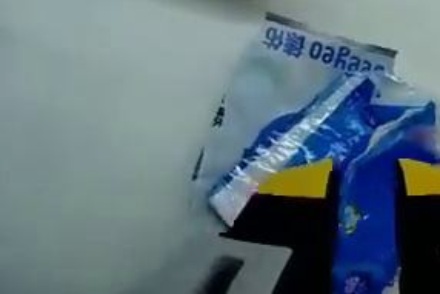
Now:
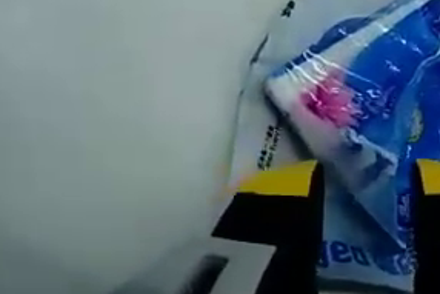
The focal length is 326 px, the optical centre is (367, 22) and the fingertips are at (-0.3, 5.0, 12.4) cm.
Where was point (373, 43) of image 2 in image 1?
[306, 142]
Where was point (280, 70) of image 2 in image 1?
[220, 182]
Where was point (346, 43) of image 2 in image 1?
[281, 146]
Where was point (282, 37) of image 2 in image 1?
[217, 149]
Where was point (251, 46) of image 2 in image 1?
[189, 162]
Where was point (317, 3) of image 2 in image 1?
[247, 106]
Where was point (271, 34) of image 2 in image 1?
[206, 147]
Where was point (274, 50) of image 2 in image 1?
[212, 163]
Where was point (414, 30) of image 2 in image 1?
[345, 120]
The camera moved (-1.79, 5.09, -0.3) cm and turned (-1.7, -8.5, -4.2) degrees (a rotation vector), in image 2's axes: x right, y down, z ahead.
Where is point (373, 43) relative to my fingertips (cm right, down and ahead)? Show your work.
Same point in image 1: (306, 142)
Lens distortion: too large to triangulate
Depth by eye ≈ 17.7 cm
Right of the camera = (x − centre x) × depth ÷ focal length = (373 − 367) × 17.7 ÷ 326 = 0.3 cm
Down from the camera = (y − centre y) × depth ÷ focal length = (43 − 22) × 17.7 ÷ 326 = 1.1 cm
From the fingertips = (right, down, depth) − fingertips = (0.3, 1.1, 17.7) − (-0.3, 5.0, 12.4) = (0.6, -3.9, 5.3) cm
Is that point where the fingertips would close? no
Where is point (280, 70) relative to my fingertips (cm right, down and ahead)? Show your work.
Same point in image 1: (220, 182)
Lens distortion: too large to triangulate
Depth by eye ≈ 15.5 cm
Right of the camera ≈ -4.3 cm
Down from the camera ≈ 2.3 cm
From the fingertips = (right, down, depth) − fingertips = (-4.3, 2.3, 15.5) − (-0.3, 5.0, 12.4) = (-4.0, -2.7, 3.1) cm
Is that point where the fingertips would close? no
